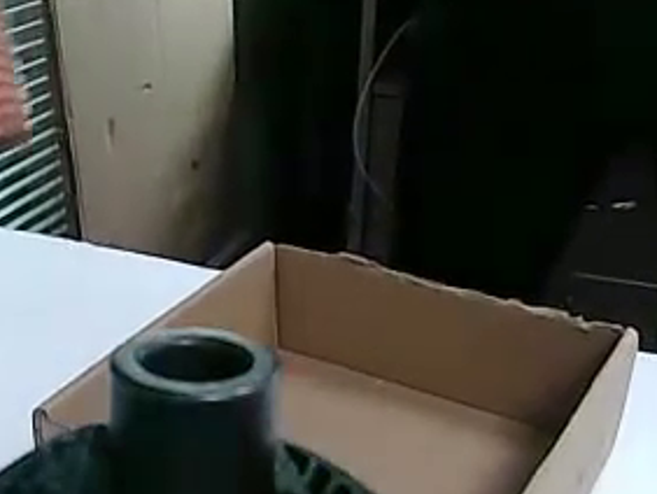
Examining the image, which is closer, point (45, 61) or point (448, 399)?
point (448, 399)

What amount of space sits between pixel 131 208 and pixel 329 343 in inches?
33.14

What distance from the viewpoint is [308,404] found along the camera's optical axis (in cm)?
42.5

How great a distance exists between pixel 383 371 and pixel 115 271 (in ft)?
0.57

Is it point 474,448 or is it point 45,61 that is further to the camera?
point 45,61

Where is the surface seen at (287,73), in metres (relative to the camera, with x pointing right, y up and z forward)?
(-0.063, 0.264, 1.619)

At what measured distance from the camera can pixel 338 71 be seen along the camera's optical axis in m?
1.73

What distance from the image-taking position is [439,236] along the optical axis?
0.92m

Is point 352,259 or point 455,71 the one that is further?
point 455,71

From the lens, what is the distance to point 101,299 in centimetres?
51.3

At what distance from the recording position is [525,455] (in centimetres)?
39.8

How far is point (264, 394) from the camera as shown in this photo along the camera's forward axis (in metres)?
0.13

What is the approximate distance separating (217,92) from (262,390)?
1308 mm

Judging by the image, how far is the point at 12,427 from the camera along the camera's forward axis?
16.10 inches

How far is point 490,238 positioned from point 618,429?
0.48 meters

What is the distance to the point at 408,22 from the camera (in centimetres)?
110.0

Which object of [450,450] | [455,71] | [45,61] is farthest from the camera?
[45,61]

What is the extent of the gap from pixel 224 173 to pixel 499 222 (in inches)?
25.57

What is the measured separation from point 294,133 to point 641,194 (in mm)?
655

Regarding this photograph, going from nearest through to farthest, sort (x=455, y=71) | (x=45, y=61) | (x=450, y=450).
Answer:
(x=450, y=450), (x=455, y=71), (x=45, y=61)

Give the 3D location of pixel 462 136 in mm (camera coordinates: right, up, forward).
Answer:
(106, 88, 860)

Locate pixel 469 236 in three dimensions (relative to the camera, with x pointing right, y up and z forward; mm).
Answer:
(117, 8, 901)

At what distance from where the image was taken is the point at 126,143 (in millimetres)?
1214
